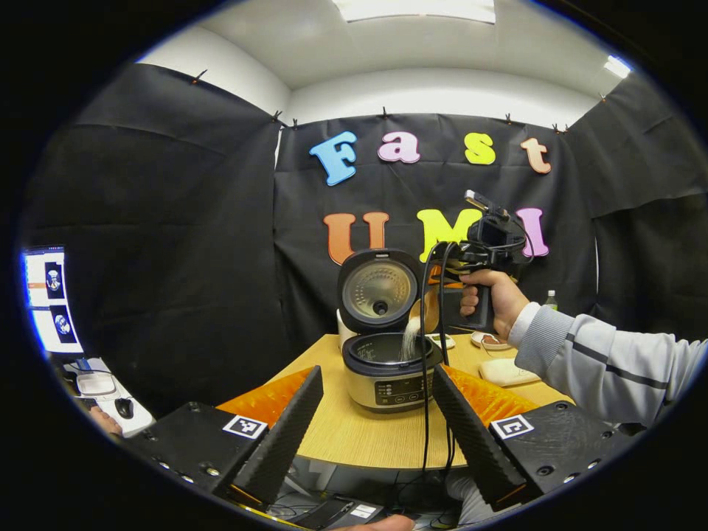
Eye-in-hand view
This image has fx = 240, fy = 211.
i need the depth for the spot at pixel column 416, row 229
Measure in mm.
1073 millimetres
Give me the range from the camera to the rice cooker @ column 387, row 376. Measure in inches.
15.9 inches
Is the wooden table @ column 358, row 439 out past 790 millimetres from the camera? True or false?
false
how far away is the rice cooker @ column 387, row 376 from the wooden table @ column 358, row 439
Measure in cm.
16.3 centimetres
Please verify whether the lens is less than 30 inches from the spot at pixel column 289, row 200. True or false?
false
